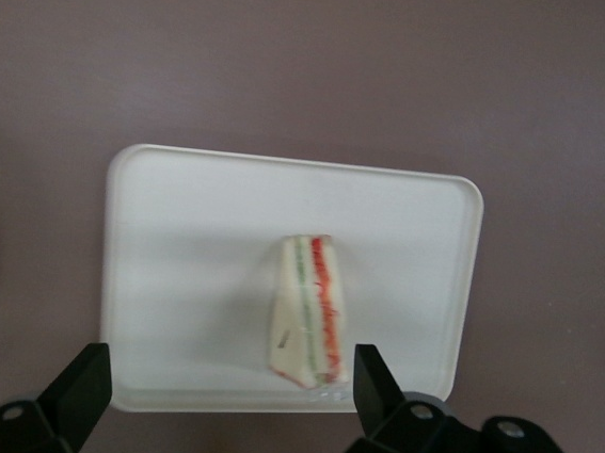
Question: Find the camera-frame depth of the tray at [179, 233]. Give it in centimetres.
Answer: 40.4cm

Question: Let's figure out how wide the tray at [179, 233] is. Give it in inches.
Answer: 10.6in

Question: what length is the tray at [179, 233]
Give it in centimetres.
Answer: 39.1cm

